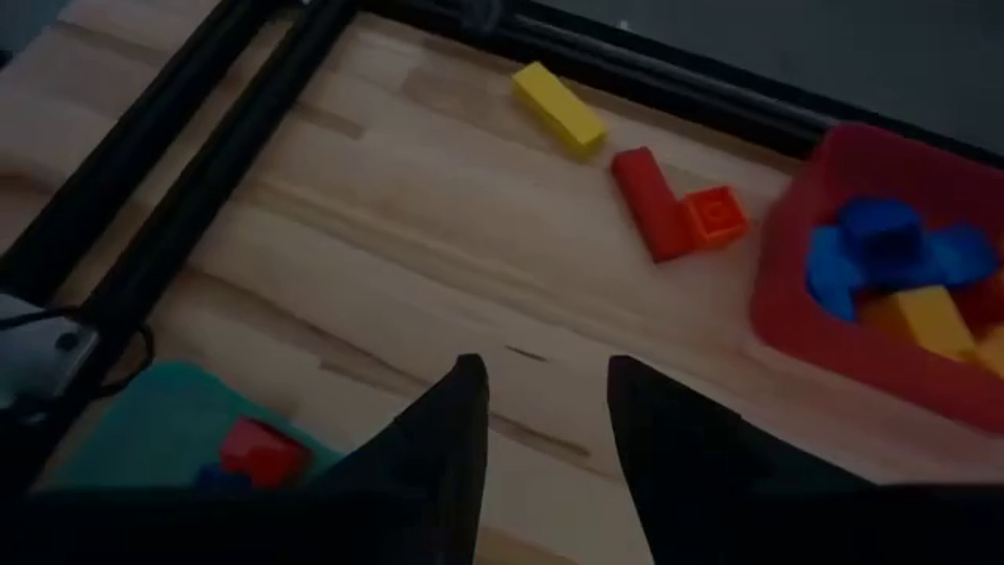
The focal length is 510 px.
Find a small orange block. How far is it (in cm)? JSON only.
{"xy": [714, 212], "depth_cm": 31.5}
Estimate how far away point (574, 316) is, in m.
0.30
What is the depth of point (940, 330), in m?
0.28
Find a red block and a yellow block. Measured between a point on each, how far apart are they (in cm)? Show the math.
Red block: at (643, 200), depth ≈ 31.8 cm
Yellow block: at (560, 109), depth ≈ 34.0 cm
Offset in the image plane ≈ 8.2 cm
Depth offset = 34.0 - 31.8 = 2.2 cm
Straight-line distance = √(offset in the image plane² + depth offset²) = √(8.2² + 2.2²) = 8.5 cm
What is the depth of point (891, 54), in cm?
164.5
